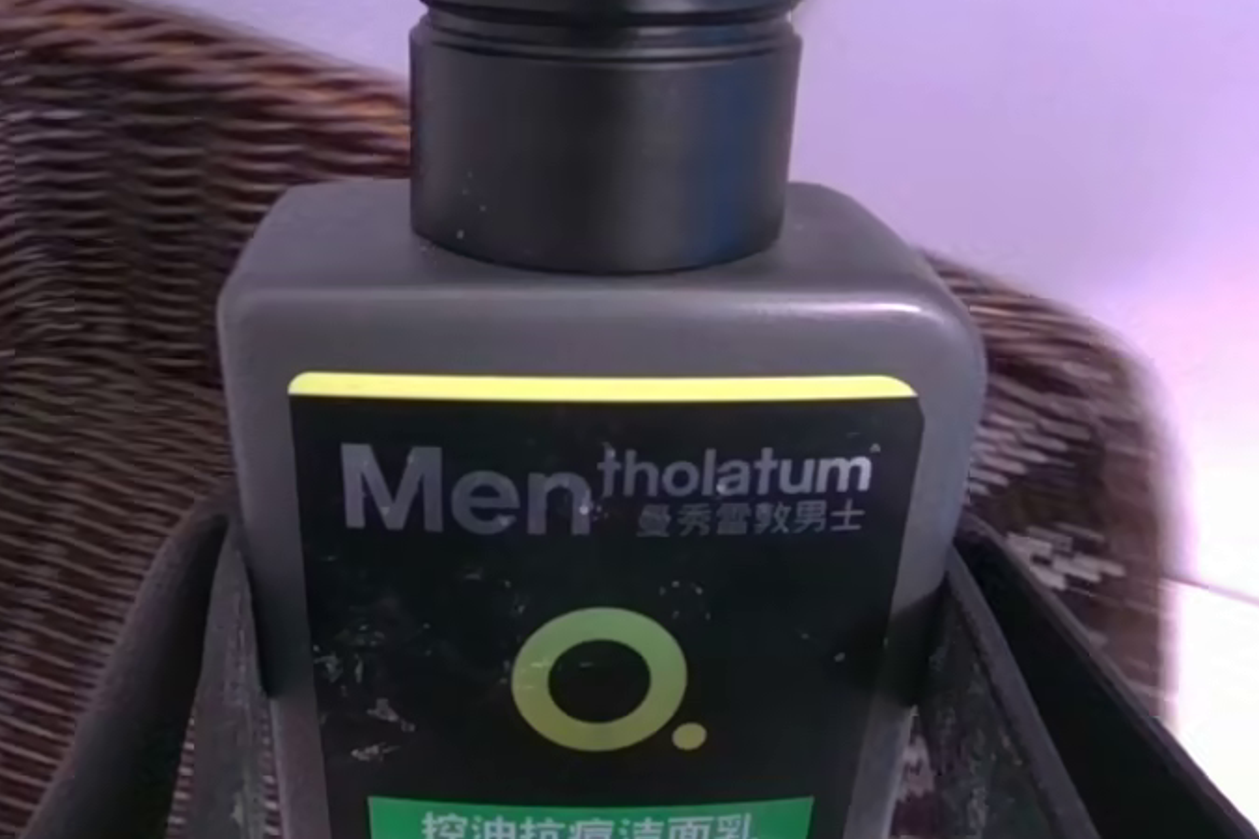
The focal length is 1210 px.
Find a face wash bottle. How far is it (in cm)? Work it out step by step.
Position in the image: (603, 629)
Edge pixels: (241, 492), (961, 492)
Span in the image = 961 - 241 = 720 px
Real span: about 6.6 cm
Distance = focal length * real span / span in the image = 1210 * 6.6 / 720 = 11.1 cm
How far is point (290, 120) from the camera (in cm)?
24.0
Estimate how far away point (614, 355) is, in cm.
10.4
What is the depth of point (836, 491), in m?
0.109
